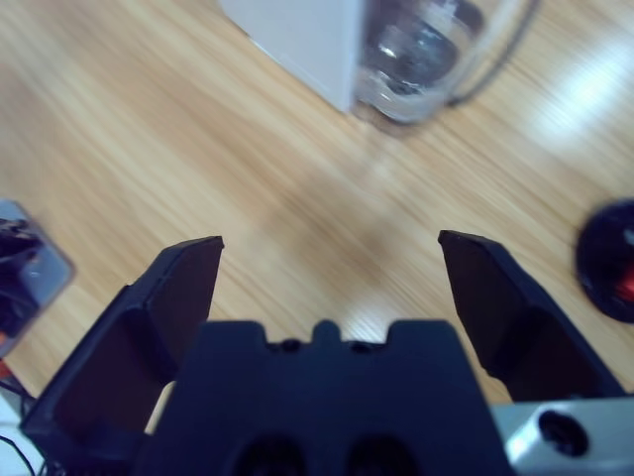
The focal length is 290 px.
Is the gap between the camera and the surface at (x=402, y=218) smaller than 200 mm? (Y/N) N
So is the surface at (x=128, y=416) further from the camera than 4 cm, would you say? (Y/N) Y
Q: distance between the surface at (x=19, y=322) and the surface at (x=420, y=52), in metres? I get 0.383 m.
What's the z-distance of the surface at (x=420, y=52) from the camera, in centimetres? Somewhere near 17.4 cm.
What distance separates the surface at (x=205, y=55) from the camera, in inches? It's 11.4 in away.
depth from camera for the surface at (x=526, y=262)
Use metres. That's 0.254 m.
